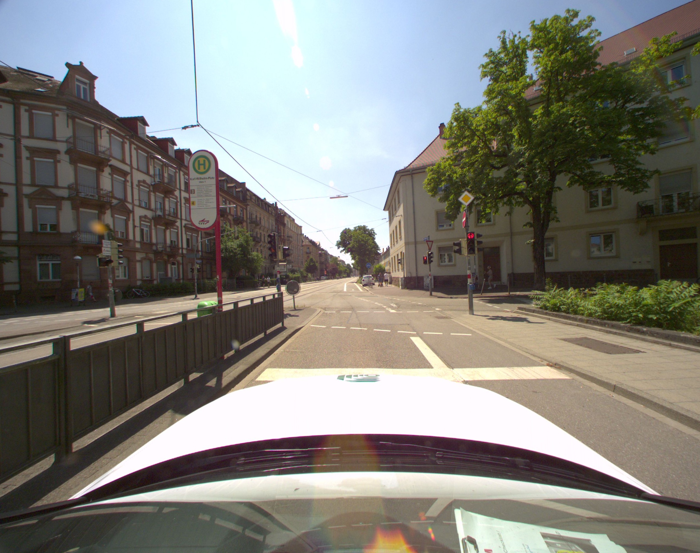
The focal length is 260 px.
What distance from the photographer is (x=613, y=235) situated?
1657 cm

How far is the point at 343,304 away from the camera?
13.7 m

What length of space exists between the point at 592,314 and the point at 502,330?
2.26 metres

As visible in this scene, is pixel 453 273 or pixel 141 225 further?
pixel 141 225

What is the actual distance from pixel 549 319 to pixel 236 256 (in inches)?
1369

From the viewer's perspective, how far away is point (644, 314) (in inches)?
218

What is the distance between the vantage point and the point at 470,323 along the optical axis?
26.6 ft

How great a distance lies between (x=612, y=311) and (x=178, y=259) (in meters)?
37.7

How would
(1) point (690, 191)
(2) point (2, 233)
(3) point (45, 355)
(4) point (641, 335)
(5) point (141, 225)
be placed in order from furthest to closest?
(5) point (141, 225) > (2) point (2, 233) > (1) point (690, 191) > (3) point (45, 355) > (4) point (641, 335)

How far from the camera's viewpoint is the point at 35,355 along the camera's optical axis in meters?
5.71

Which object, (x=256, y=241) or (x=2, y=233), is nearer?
(x=2, y=233)

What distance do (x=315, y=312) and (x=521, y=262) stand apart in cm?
1666

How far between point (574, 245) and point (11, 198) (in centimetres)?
4072

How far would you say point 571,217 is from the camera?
17.7m

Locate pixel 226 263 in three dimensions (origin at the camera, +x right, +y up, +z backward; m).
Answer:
(-17.50, 1.60, -35.79)

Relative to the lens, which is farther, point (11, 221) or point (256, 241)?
point (256, 241)

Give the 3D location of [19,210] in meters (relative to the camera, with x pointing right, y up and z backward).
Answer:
(-25.25, 4.81, -19.73)

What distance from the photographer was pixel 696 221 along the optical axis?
1427 cm

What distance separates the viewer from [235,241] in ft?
121

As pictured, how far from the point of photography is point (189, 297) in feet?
82.4

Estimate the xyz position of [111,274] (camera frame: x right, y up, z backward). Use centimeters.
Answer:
(-2144, 7, -2312)

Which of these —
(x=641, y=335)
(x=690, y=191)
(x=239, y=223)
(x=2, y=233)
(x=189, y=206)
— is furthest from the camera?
(x=239, y=223)

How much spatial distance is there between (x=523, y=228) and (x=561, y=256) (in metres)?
3.13
